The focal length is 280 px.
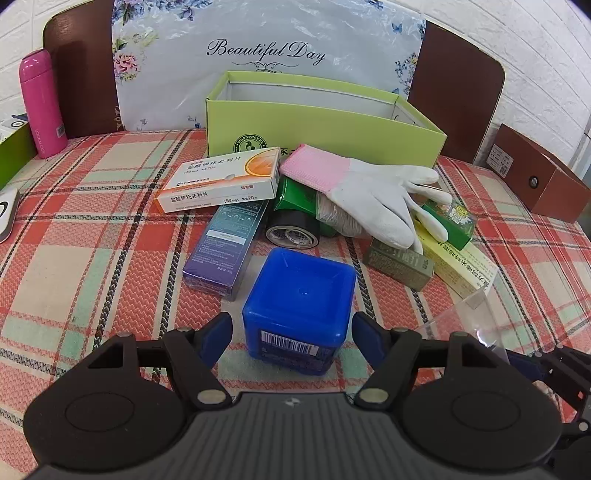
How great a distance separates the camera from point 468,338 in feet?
0.272

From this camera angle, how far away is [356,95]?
1.237 ft

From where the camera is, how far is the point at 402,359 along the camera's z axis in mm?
77

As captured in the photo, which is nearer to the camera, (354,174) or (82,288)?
(82,288)

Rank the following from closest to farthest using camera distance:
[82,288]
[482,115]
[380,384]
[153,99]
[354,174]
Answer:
[380,384] < [82,288] < [354,174] < [153,99] < [482,115]

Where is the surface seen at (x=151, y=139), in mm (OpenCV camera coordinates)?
(-211, -166, 349)

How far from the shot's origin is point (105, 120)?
358 mm

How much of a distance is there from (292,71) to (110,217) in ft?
1.055

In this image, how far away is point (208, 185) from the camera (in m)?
0.224

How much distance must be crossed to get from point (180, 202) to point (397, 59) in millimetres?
388

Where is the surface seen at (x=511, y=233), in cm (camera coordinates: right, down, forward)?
(34.1, -2.6, 32.5)

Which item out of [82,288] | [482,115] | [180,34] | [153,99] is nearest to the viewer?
[82,288]

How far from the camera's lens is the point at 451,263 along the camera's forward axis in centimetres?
22.9

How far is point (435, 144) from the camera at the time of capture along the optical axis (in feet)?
0.927

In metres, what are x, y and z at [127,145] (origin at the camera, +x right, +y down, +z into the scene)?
(-0.241, -0.153, 0.330)

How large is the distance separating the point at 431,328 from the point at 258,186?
0.184 m

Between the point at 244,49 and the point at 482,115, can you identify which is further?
the point at 482,115

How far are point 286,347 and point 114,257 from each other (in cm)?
17.0

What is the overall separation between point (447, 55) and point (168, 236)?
1.648 feet

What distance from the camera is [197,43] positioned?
11.70 inches

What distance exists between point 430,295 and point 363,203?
0.106 m

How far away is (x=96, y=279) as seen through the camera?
186mm
